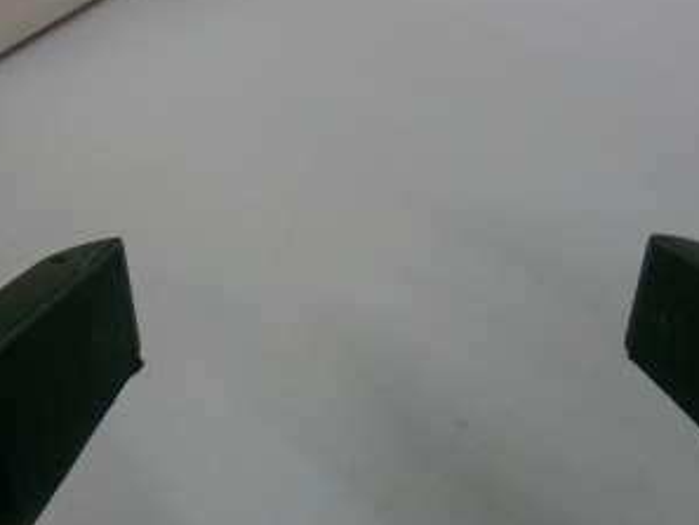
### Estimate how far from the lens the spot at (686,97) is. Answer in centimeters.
23.4cm

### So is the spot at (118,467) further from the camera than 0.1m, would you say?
yes

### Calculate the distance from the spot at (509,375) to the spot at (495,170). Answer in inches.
3.7in

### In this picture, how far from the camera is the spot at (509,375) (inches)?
6.5in

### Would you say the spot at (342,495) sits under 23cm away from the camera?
yes

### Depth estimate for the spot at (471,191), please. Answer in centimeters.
21.4cm

